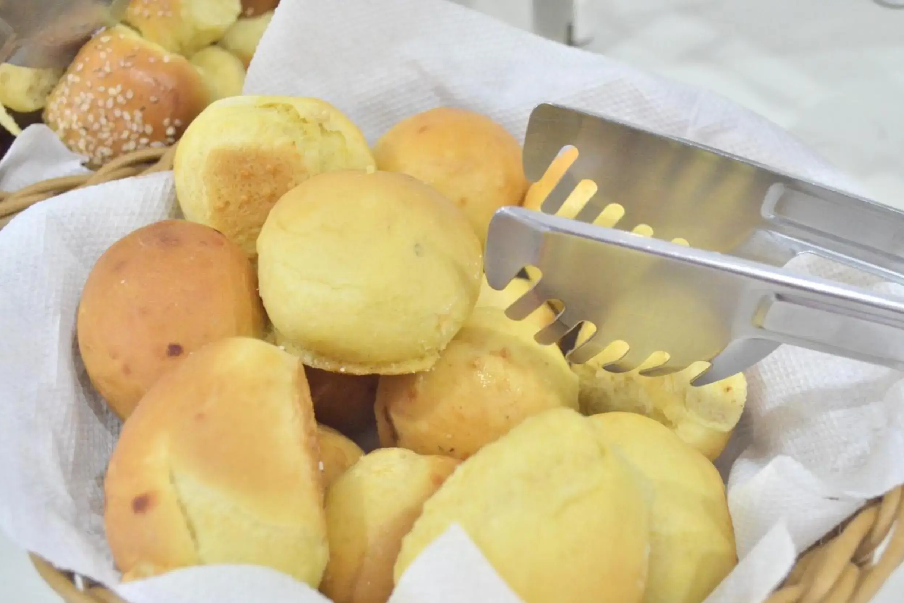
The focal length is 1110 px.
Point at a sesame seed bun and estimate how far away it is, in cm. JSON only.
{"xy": [123, 97], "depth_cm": 46.8}
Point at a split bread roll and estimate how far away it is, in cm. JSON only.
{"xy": [549, 519], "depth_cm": 28.1}
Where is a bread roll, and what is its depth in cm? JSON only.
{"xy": [220, 469], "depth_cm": 29.2}
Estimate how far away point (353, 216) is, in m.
0.34
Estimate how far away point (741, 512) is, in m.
0.34
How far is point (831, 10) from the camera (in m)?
0.62
